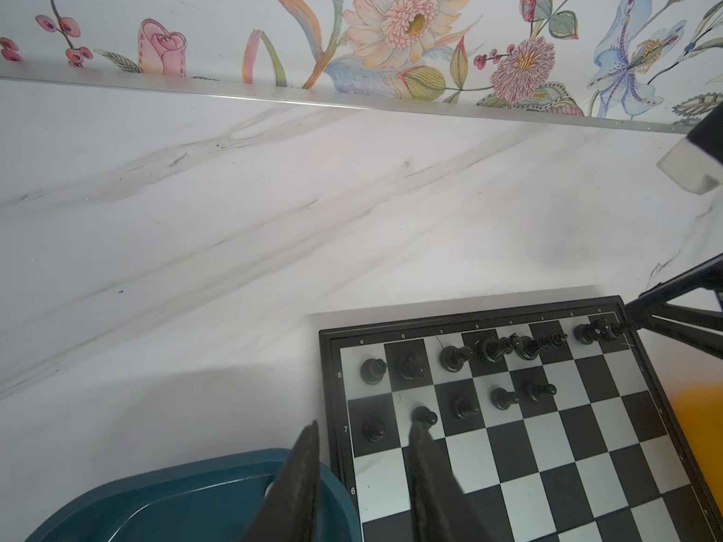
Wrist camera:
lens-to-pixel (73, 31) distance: 32 cm
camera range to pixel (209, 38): 34 cm
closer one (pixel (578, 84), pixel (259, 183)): pixel (259, 183)
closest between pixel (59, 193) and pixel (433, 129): pixel (59, 193)
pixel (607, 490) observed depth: 25 cm
